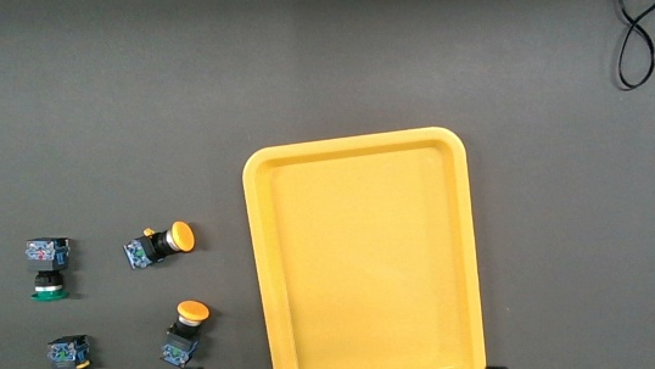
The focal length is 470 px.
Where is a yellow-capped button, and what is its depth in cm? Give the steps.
Pixel: (191, 309)
Endpoints: (177, 308), (208, 313)
Span in the image = √((208 − 177)² + (313 − 308)²) = 31 px
Real span ≈ 3.9 cm
Depth = focal length × real span ÷ span in the image = 470 × 3.9 ÷ 31 = 59.1 cm
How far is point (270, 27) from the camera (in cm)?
56.9
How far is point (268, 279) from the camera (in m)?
0.578
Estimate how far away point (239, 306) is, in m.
0.612
